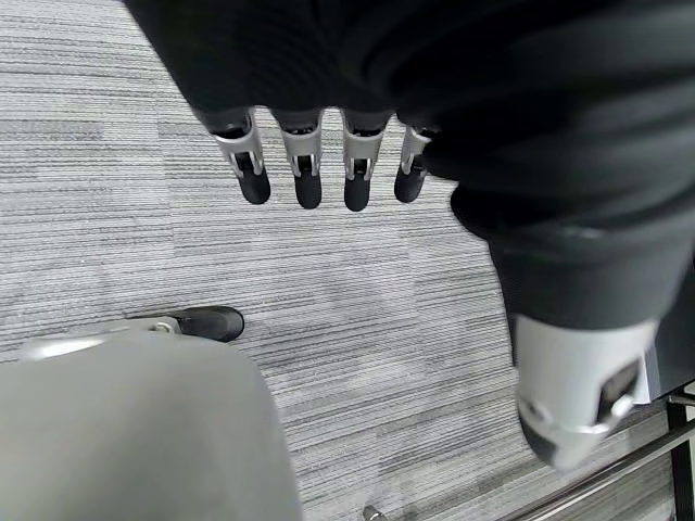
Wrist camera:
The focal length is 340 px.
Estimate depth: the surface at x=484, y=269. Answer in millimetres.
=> 814 mm
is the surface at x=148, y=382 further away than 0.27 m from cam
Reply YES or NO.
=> NO
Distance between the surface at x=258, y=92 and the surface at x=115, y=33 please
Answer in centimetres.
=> 70.8 cm
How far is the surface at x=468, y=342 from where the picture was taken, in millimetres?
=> 782 mm
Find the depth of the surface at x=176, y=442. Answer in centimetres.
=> 17.0 cm
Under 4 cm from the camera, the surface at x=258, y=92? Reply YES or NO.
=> NO
